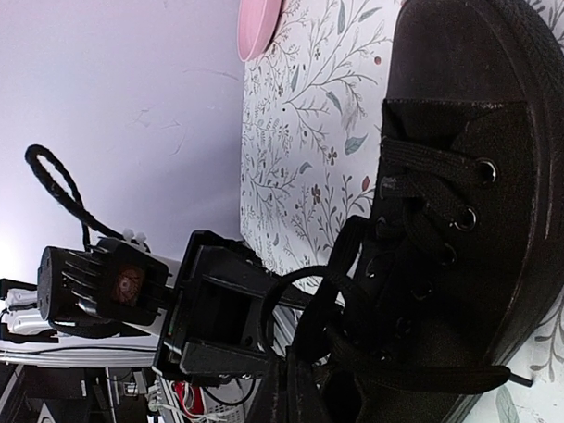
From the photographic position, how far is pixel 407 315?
10.8cm

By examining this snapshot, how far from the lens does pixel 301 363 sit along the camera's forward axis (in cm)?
8.6

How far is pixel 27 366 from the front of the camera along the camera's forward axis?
640mm

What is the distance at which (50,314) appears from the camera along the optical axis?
17.0 cm

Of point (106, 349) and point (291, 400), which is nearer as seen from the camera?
point (291, 400)

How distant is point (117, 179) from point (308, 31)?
20.10 inches

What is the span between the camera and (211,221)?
0.692 metres

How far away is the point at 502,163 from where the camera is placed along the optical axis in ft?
0.247

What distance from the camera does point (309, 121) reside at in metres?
0.296

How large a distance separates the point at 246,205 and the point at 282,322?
24.5 cm

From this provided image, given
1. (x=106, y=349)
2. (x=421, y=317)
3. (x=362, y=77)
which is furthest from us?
(x=106, y=349)

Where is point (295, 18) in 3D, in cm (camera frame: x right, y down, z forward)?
(1.6, -22.1, 31.4)

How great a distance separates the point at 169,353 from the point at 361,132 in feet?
0.638

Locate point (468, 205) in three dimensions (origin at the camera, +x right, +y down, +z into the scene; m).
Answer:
(0.059, -0.002, 0.088)

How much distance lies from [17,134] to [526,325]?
0.816 metres

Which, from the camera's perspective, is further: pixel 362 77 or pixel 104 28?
pixel 104 28

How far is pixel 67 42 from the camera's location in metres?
0.502

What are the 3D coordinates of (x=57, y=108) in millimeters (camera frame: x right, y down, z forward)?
(-477, -218, 531)

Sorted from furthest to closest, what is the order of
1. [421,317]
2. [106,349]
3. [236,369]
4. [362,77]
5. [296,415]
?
1. [106,349]
2. [362,77]
3. [236,369]
4. [421,317]
5. [296,415]

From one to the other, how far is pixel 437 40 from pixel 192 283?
0.574 ft

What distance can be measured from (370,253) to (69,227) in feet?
2.281

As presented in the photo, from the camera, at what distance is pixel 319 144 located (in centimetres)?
27.6

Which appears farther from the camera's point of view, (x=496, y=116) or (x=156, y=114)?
(x=156, y=114)
